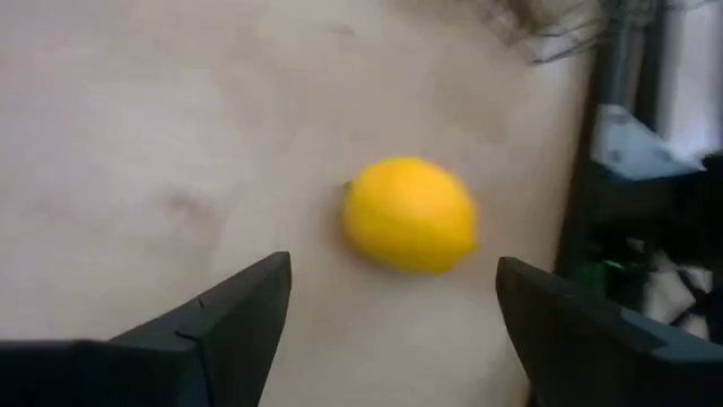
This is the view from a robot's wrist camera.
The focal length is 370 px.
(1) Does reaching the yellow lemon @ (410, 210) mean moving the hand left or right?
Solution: Right.
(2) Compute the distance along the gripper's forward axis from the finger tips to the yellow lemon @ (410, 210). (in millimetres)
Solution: 64 mm.
